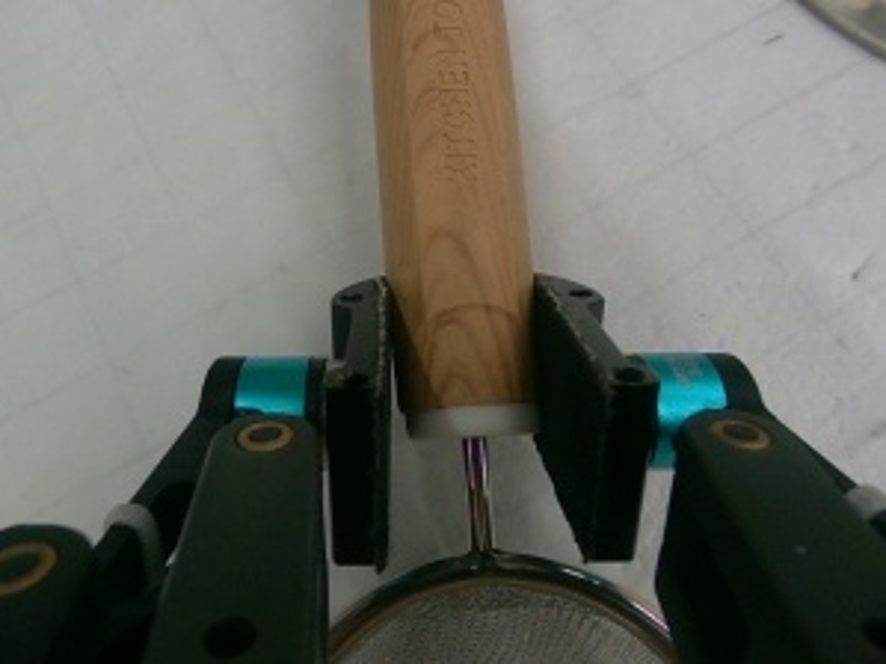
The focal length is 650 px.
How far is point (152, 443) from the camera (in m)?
0.12
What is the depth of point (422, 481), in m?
0.11
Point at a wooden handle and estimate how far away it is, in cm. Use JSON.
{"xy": [448, 143], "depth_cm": 9.7}
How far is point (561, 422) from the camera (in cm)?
8.3
